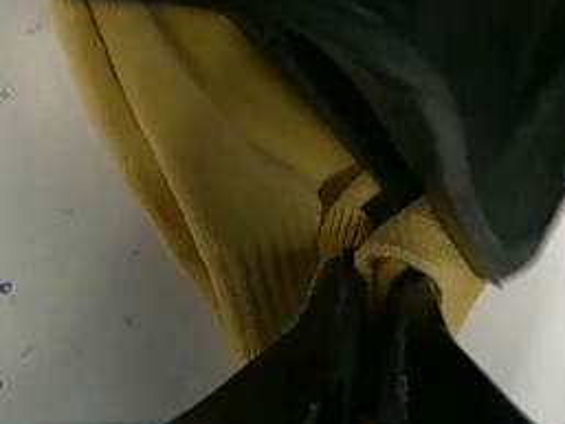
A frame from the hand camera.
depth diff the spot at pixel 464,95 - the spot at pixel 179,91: -5.3 cm
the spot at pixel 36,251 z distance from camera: 14.5 cm
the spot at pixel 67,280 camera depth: 14.6 cm
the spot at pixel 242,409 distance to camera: 8.6 cm
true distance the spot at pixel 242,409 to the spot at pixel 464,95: 4.0 cm
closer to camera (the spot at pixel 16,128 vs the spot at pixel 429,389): The spot at pixel 429,389
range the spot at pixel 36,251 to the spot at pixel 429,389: 7.9 cm
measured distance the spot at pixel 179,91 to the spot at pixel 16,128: 2.7 cm
